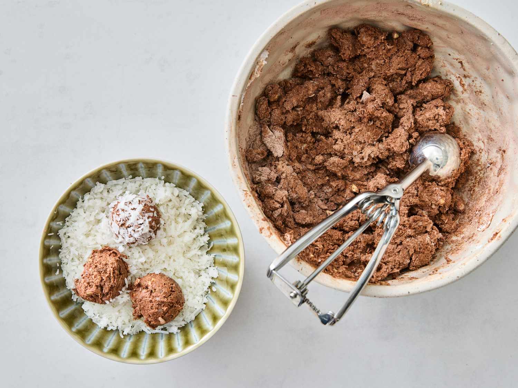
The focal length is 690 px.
What's the actual width across the green fluted bowl @ 143,340? Tell me briefly. Approximately 164 mm.
Estimate the real-world distance between the metal cookie scoop @ 377,212 and the chocolate dough ball @ 102,276. Tell me briefly. The distance is about 212 mm.
Planning a pinch grasp: is the chocolate dough ball @ 102,276 narrower than the 80 mm finger gap? Yes or no? yes
What's the z-distance of the chocolate dough ball @ 102,276 from the camera? Tell me briefly. Approximately 526 mm.
Width of the chocolate cookie dough @ 355,146 please. Tell me briefly. Maybe 180 mm.
